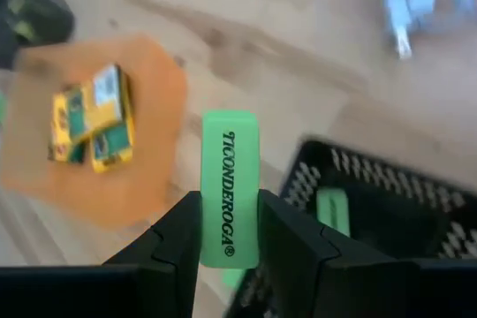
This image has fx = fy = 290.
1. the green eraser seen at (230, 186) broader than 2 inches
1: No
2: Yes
1
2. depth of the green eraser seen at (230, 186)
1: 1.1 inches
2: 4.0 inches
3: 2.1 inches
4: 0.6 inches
2
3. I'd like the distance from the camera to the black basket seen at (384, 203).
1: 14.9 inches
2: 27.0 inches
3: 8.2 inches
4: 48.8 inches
3
